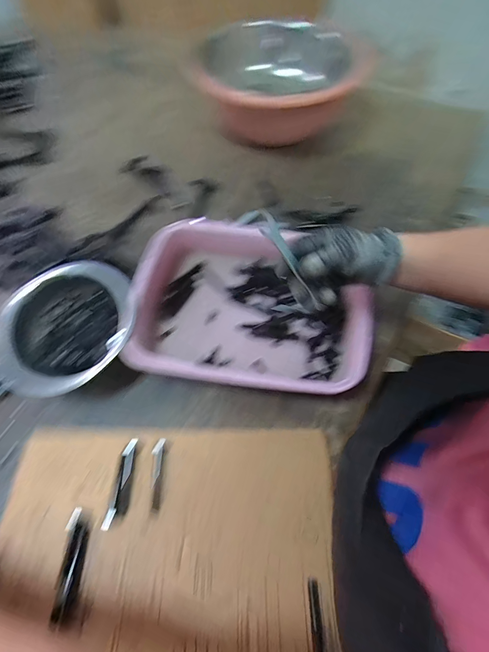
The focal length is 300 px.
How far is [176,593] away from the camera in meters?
0.312

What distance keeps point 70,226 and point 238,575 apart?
615 mm

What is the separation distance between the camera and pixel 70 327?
1.471 ft

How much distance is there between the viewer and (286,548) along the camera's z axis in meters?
0.333

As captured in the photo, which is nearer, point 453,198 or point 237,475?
point 237,475

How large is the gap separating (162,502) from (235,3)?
1482mm

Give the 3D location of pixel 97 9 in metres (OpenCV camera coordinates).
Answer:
(-0.574, -1.231, 1.175)

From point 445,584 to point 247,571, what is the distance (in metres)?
0.230

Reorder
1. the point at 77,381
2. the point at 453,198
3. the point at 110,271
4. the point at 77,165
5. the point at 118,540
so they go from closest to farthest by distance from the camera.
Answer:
the point at 118,540
the point at 77,381
the point at 110,271
the point at 77,165
the point at 453,198

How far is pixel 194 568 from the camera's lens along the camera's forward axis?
32.3 cm

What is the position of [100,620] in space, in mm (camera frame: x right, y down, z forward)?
(-144, 294, 301)

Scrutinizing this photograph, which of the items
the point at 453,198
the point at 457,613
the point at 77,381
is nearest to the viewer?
the point at 457,613

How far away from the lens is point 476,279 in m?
0.323

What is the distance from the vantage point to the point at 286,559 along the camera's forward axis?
1.078 feet

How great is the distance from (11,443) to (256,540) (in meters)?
0.328

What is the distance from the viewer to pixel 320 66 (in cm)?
73.9

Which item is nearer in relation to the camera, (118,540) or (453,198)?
(118,540)

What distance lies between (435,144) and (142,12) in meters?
1.171

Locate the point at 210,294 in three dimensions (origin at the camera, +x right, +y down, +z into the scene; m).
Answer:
(-0.053, -0.049, 0.473)

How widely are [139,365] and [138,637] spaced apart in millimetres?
266

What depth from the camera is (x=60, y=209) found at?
23.63 inches

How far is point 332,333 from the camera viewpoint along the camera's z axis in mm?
450

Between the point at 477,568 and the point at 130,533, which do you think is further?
the point at 130,533
